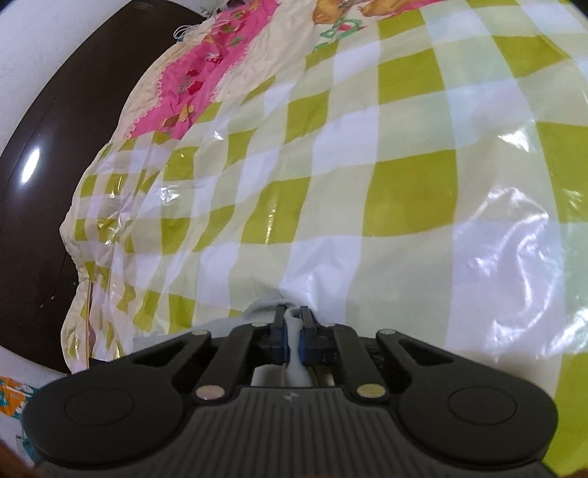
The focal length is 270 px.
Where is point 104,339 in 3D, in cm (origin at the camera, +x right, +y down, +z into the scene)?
(-40.6, 20.2, 48.1)

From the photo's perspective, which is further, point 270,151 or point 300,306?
point 270,151

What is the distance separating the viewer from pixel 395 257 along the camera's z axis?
12.8cm

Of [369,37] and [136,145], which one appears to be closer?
[369,37]

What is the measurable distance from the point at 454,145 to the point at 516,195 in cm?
4.9

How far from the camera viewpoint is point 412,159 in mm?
143

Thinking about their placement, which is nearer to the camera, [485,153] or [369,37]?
[485,153]

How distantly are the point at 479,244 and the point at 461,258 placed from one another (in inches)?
0.41

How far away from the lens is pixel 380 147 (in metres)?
0.164

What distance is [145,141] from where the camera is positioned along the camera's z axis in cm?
52.1

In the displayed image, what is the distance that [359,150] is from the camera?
0.577 feet

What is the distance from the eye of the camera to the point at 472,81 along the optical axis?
0.123m

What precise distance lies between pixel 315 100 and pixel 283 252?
0.520 feet

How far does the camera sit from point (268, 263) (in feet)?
0.631

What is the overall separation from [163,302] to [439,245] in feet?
0.955

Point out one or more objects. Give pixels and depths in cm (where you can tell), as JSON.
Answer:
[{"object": "pink floral quilt", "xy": [194, 85], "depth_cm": 60.4}, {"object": "dark glossy floor", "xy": [40, 176]}]

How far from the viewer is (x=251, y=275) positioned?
199 mm

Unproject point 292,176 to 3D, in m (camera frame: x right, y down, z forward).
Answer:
(0.004, -0.058, 0.216)
